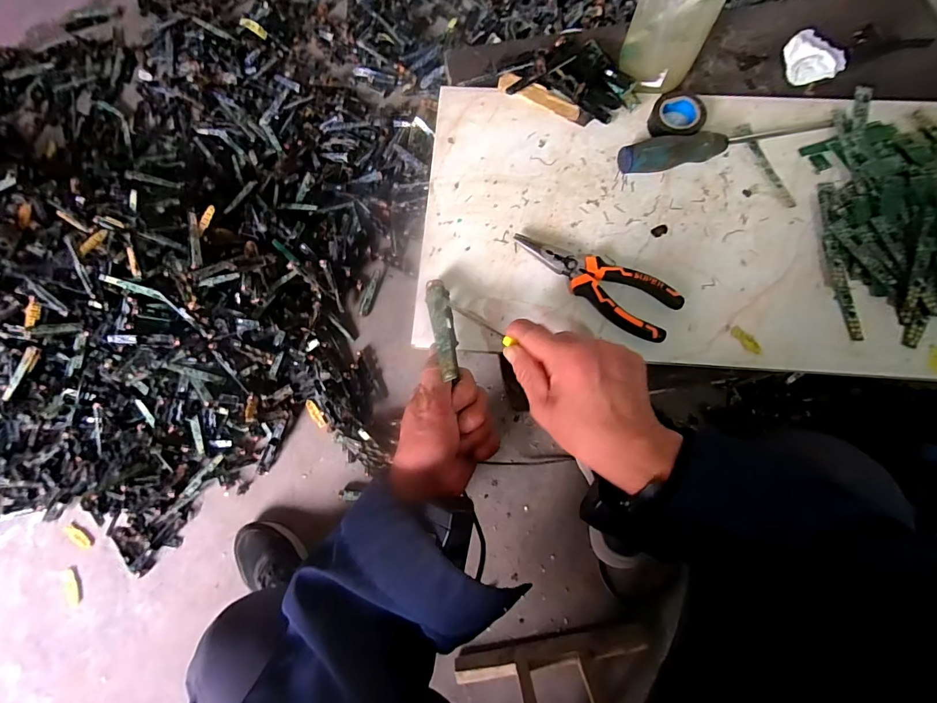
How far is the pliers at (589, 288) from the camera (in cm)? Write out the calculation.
Edge pixels: (525, 235), (675, 310)
Real size across the view ≈ 15.5 cm
Size in pixels = √((675 − 525)² + (310 − 235)²) = 168 px
Focal length ≈ 430 px
Depth = focal length × real size / size in pixels = 430 × 15.5 / 168 = 39.7 cm
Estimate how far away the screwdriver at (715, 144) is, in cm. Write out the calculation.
Edge pixels: (616, 160), (832, 125)
Real size across the view ≈ 21.8 cm
Size in pixels = √((832 − 616)² + (160 − 125)²) = 219 px
Depth = focal length × real size / size in pixels = 430 × 21.8 / 219 = 42.8 cm
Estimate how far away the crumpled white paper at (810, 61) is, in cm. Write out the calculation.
Edge pixels: (782, 57), (846, 57)
Real size across the view ≈ 7.0 cm
Size in pixels = 846 − 782 = 64 px
Depth = focal length × real size / size in pixels = 430 × 7.0 / 64 = 47.0 cm
